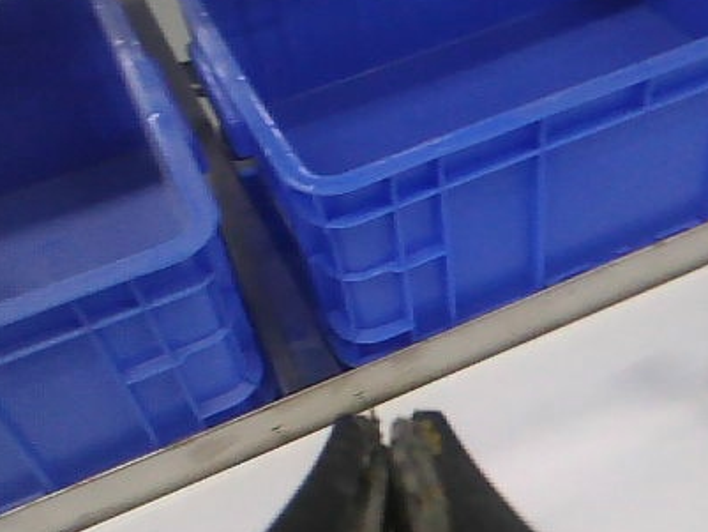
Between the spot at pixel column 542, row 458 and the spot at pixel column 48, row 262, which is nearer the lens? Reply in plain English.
For the spot at pixel column 48, row 262 versus the spot at pixel column 542, row 458, closer to the camera is the spot at pixel column 542, row 458.
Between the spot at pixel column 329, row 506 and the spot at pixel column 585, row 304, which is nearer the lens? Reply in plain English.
For the spot at pixel column 585, row 304 versus the spot at pixel column 329, row 506, closer to the camera is the spot at pixel column 329, row 506.
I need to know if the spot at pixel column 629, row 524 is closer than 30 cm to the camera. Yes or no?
No
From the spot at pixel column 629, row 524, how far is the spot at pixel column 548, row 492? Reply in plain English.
A straight line from the spot at pixel column 629, row 524 to the spot at pixel column 548, row 492 would be 4.6 cm long.
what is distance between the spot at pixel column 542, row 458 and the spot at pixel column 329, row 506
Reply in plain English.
The distance separating the spot at pixel column 542, row 458 and the spot at pixel column 329, row 506 is roughly 43.0 cm.
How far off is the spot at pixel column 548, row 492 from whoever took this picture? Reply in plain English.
The camera is separated from the spot at pixel column 548, row 492 by 47.7 cm.
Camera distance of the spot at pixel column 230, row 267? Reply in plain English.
The depth at the spot at pixel column 230, row 267 is 47.1 cm.
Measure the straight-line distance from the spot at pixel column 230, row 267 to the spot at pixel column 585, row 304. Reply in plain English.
The straight-line distance between the spot at pixel column 230, row 267 and the spot at pixel column 585, row 304 is 23.8 cm.
